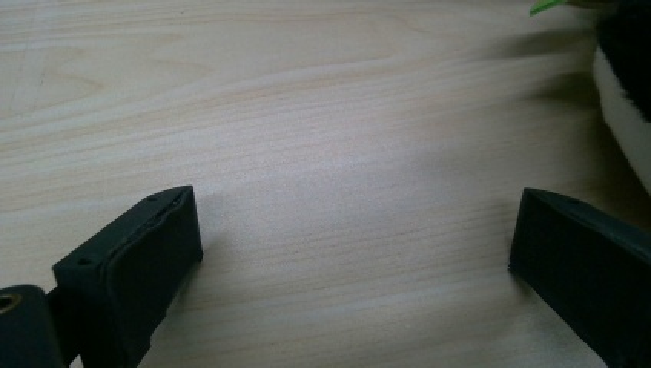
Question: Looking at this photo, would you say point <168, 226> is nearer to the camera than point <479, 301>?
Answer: Yes

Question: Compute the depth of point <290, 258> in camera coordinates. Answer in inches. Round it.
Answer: 4

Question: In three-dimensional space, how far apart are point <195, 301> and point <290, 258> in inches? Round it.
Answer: 1

